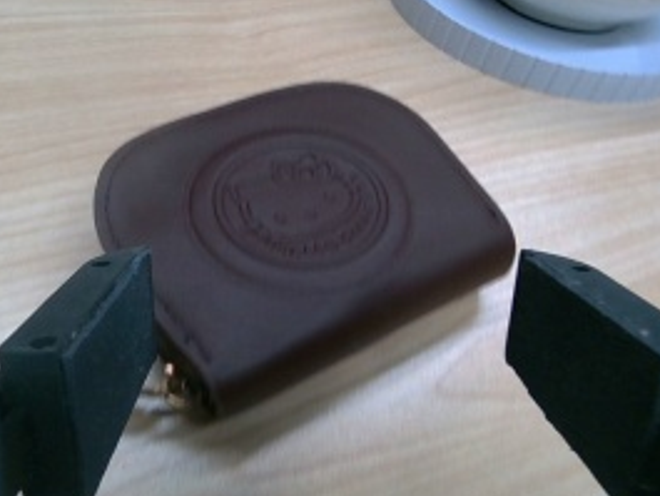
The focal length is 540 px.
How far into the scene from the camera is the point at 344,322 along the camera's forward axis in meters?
0.136

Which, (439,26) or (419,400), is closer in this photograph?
(419,400)

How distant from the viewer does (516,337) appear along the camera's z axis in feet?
0.324

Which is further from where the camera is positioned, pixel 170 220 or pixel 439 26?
pixel 439 26

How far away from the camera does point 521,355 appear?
0.321ft

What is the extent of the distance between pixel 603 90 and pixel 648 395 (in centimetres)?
22.2

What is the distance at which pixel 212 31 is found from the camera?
241 millimetres

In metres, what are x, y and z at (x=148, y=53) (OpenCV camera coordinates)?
(-0.077, -0.083, 0.224)

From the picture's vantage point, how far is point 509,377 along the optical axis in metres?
0.161

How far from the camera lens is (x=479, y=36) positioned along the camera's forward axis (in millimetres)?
251

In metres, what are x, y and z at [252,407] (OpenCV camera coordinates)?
(-0.019, 0.039, 0.130)

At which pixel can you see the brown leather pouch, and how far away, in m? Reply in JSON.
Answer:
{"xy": [302, 220], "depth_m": 0.148}

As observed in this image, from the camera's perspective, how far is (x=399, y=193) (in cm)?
16.0

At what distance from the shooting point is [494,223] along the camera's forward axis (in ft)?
0.525

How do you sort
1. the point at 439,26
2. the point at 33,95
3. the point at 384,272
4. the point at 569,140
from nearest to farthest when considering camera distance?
the point at 384,272 → the point at 33,95 → the point at 569,140 → the point at 439,26

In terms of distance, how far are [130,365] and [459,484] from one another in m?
0.095

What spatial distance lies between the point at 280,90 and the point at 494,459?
0.417 ft

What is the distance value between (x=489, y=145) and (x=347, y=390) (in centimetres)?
12.6
